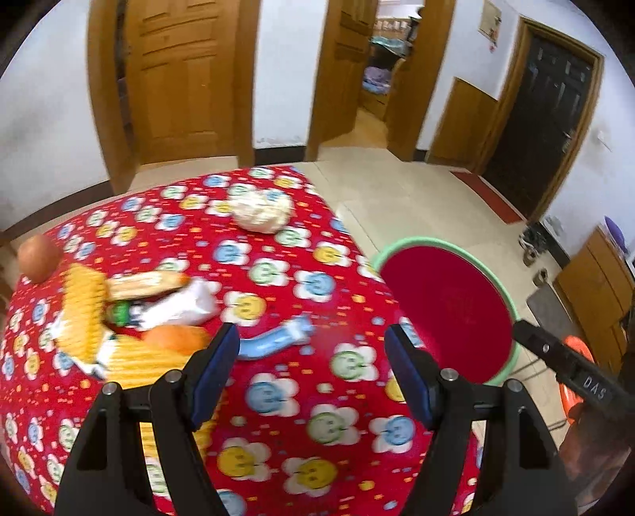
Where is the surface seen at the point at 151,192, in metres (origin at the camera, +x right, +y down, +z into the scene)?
(-0.260, -0.112, 0.315)

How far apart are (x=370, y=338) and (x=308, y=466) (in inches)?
4.91

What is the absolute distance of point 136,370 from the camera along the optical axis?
112 millimetres

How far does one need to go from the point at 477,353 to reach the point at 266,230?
37.2 cm

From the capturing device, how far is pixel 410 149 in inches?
71.04

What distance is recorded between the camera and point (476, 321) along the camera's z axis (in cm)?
34.1

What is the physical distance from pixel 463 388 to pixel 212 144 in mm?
1778

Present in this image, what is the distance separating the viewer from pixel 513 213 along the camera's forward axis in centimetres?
169.1

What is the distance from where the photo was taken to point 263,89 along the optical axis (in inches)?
43.31

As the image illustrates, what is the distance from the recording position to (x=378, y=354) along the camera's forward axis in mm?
201

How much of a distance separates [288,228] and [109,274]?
23.3 centimetres

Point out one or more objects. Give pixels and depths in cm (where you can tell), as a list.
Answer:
- round brownish fruit (38, 258)
- blue squashed tube (274, 343): 18.8 cm
- bread roll (147, 282): 17.9 cm
- crumpled paper ball (260, 212): 25.5 cm
- white packet (179, 308): 17.7 cm
- red smiley-flower tablecloth (278, 401): 16.6 cm

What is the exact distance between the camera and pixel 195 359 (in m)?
0.080

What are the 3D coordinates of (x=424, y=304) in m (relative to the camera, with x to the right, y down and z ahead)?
(0.211, 0.080, 0.428)

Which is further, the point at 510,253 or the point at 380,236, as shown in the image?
the point at 510,253

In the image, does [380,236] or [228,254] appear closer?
[228,254]

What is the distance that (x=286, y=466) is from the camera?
131 millimetres

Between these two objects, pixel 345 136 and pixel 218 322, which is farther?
pixel 345 136
